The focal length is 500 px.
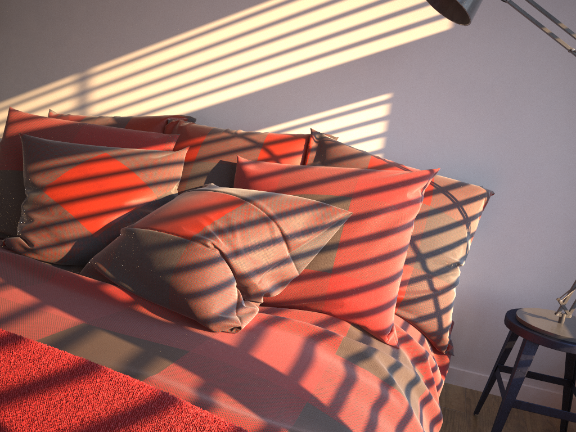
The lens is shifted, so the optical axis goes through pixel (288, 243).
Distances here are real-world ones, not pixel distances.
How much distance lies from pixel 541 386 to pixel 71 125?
2.26m

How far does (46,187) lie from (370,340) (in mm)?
1195

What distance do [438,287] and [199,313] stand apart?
0.89 metres

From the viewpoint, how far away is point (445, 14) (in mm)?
1603

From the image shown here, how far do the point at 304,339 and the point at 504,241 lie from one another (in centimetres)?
118

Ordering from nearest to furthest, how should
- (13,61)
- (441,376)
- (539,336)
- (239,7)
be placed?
(539,336) < (441,376) < (239,7) < (13,61)

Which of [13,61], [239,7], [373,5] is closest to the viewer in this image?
[373,5]

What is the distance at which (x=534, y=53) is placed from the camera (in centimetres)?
192

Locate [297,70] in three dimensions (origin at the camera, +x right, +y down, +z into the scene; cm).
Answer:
(4, -77, 222)

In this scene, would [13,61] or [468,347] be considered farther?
[13,61]

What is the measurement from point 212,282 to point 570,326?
3.97 feet

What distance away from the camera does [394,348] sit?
1478 mm

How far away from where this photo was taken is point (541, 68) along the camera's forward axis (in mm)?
1925

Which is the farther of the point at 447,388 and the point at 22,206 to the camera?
the point at 447,388

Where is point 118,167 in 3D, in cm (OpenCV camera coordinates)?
(-61, -27, 181)

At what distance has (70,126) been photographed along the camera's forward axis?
2034 mm

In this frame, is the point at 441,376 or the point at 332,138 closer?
the point at 441,376

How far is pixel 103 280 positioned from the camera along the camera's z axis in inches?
58.3

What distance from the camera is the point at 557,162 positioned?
1965 mm

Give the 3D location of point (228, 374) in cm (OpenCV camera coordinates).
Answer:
(-12, 27, 102)

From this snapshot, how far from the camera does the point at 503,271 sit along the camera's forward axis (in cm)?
210

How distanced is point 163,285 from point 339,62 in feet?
4.44

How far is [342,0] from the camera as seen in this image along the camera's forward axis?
6.91ft
